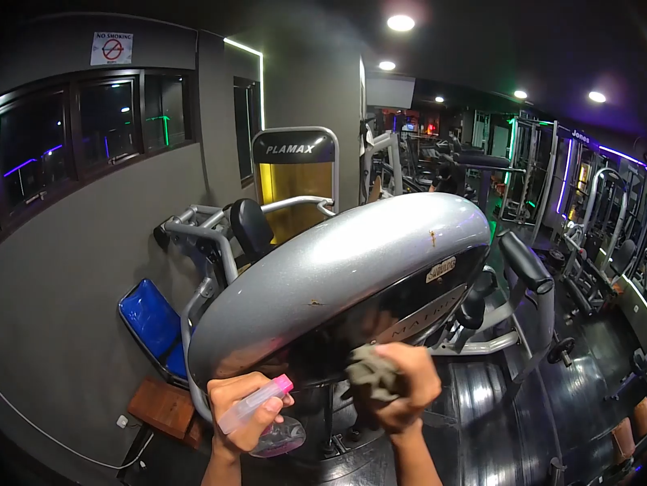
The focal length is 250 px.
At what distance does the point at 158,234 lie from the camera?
133.7 centimetres

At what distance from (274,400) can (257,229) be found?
3.556ft

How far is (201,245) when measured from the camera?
1232 mm

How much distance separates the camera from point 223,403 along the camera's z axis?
0.629 feet

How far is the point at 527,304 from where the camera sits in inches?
49.90

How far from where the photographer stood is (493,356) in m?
1.456

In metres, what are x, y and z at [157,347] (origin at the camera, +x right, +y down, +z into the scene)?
(-1.061, 0.655, 1.220)

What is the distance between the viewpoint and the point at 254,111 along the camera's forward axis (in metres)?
2.577

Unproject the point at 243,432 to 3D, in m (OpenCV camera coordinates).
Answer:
(-0.075, 0.174, 0.170)

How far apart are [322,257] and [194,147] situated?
1.796 metres

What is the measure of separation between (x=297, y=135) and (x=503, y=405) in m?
2.417

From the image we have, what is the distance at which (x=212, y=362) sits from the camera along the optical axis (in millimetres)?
241

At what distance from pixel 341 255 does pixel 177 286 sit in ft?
5.381

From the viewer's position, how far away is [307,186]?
5.553 feet

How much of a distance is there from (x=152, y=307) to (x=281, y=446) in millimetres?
1420

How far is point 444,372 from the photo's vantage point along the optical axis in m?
1.405

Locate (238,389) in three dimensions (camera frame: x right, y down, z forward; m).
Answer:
(-0.084, 0.142, 0.202)
